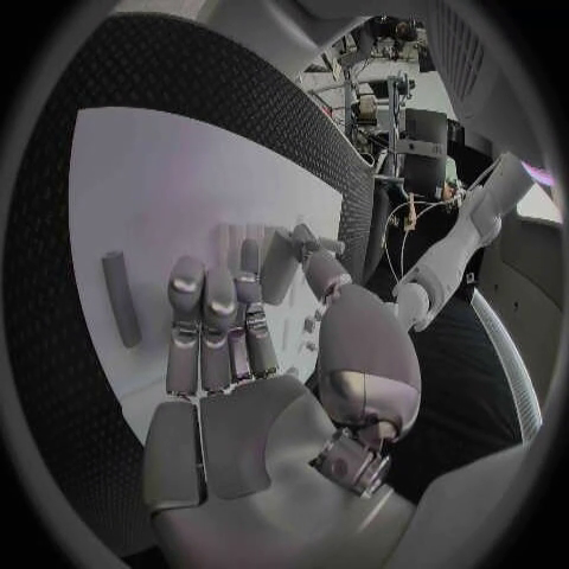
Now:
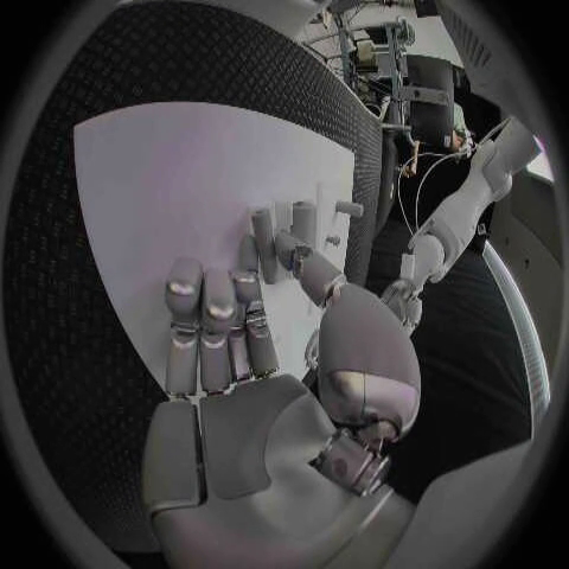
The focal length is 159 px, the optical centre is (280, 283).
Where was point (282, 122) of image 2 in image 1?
[273, 153]
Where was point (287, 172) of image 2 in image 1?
[272, 200]
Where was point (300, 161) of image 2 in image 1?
[287, 193]
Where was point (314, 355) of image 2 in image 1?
hidden
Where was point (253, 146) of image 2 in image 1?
[241, 169]
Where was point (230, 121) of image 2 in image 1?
[224, 142]
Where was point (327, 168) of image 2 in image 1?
[314, 205]
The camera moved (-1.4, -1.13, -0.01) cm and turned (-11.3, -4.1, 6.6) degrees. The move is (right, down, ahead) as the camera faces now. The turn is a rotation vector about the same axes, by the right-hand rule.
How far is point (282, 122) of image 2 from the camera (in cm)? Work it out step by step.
Match in image 1: (273, 153)
Lens distortion: too large to triangulate
Depth: about 12.2 cm
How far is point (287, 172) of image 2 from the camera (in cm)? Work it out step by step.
Match in image 1: (272, 200)
Lens distortion: too large to triangulate
Depth: about 14.4 cm
